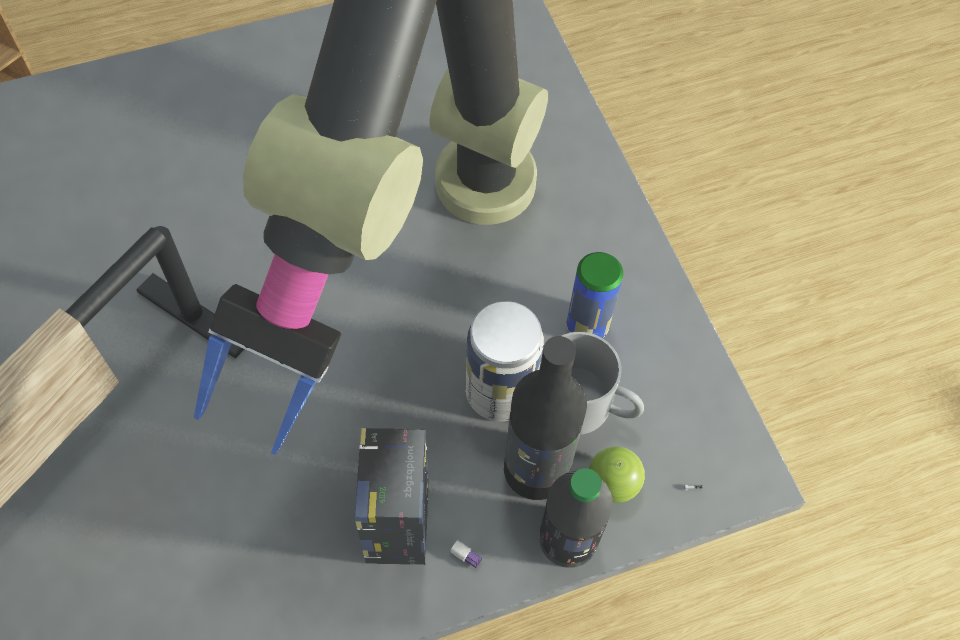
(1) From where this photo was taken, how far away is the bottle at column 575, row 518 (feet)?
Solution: 3.5
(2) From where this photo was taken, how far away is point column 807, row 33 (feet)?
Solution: 9.3
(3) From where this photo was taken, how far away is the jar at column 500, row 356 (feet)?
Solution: 3.7
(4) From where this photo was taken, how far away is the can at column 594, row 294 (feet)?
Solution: 4.0
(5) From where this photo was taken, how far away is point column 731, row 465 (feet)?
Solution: 4.1
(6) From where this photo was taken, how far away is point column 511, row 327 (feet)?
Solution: 3.8
